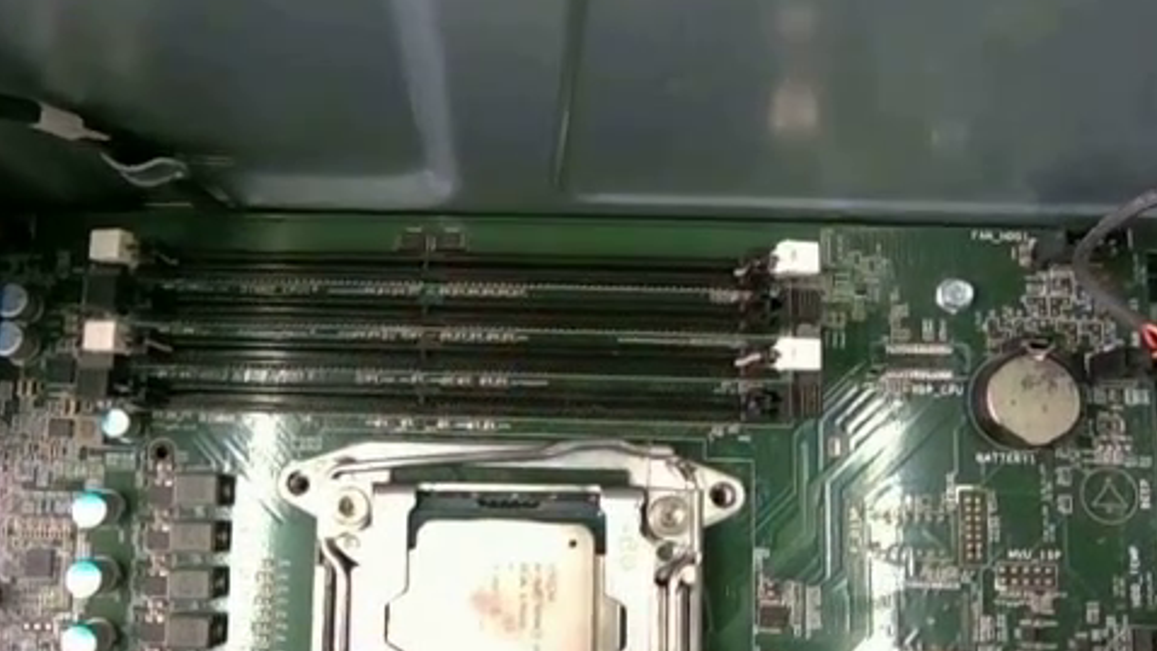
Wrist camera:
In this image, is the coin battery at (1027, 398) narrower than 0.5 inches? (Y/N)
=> N
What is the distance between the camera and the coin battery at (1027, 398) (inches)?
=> 8.1
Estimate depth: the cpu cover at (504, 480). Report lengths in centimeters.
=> 21.1
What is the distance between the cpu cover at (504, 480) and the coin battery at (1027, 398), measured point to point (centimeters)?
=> 11.5
